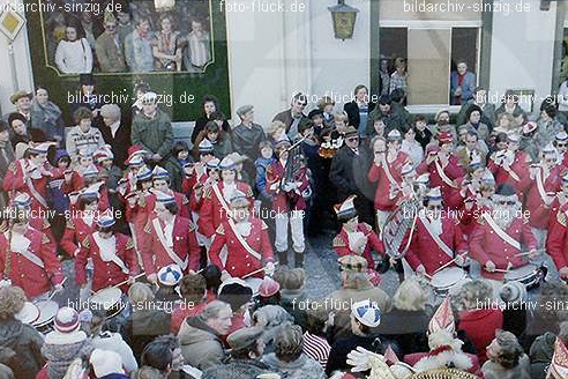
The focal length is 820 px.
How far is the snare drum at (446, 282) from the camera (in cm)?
622.3
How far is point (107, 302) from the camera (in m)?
5.367
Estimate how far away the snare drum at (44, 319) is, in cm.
533.0
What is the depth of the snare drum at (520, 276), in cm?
627.0
